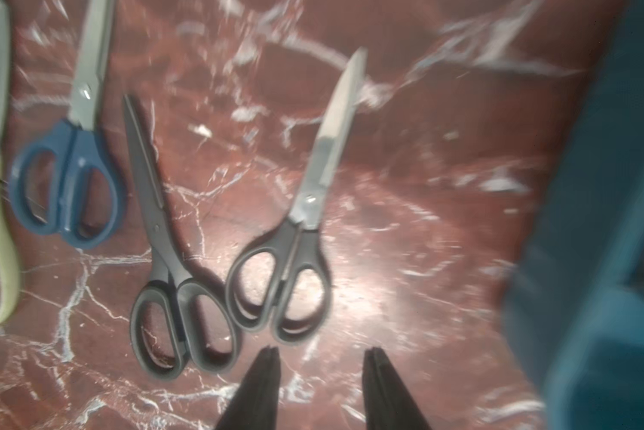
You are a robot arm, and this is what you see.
Q1. Hey, is the storage box located at (630, 166) within 0.2 m of your fingertips right now?
A1. yes

